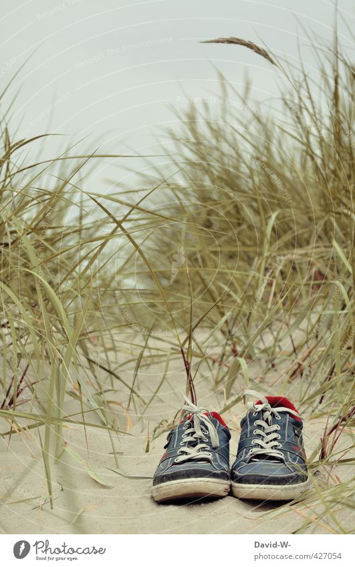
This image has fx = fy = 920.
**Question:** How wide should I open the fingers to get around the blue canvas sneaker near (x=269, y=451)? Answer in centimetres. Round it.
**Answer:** 9 centimetres

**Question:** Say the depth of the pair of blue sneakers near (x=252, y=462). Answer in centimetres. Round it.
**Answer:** 128 centimetres

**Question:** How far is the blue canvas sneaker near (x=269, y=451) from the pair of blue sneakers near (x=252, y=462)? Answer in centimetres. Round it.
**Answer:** 3 centimetres

